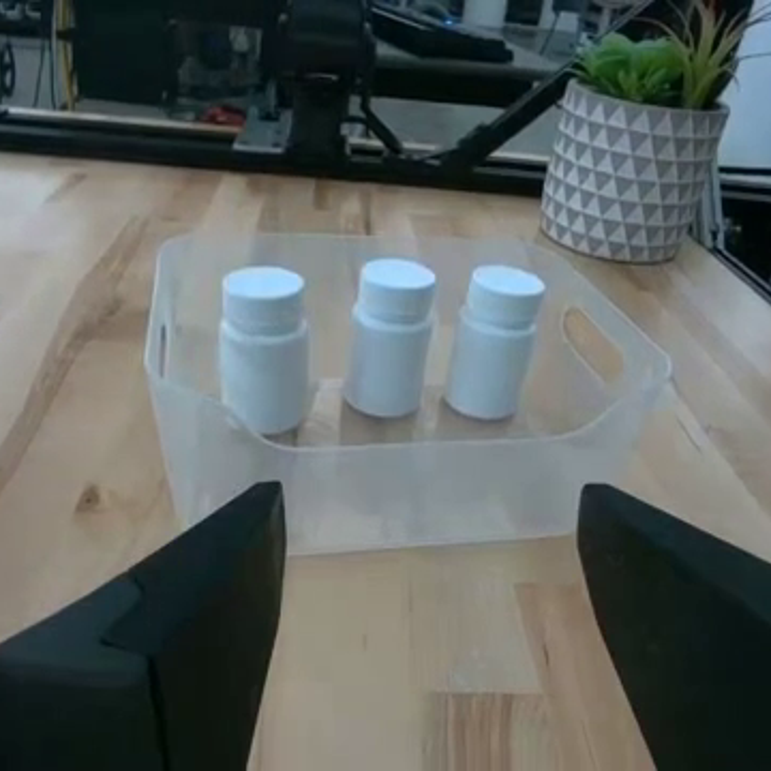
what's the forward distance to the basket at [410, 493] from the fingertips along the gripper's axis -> 0.130 metres.
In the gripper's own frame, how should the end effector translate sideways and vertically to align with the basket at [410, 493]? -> Right by 0.003 metres and down by 0.067 metres.
